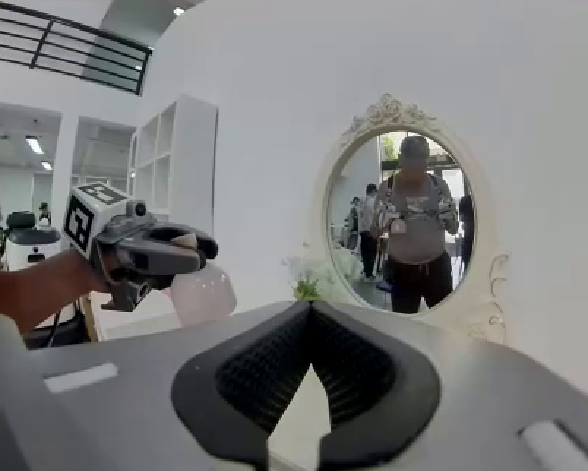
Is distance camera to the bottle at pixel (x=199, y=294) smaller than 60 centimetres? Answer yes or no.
Yes.
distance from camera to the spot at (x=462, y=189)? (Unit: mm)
Close to 495 millimetres.
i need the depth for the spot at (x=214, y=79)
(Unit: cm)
Roughly 120.7 centimetres from the viewpoint.
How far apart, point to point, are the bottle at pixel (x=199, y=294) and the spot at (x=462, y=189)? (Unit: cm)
They're about 63.9 centimetres apart.
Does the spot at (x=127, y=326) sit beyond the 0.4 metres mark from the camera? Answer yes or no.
Yes.
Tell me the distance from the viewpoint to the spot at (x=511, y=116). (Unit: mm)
It's roughly 373 millimetres from the lens.
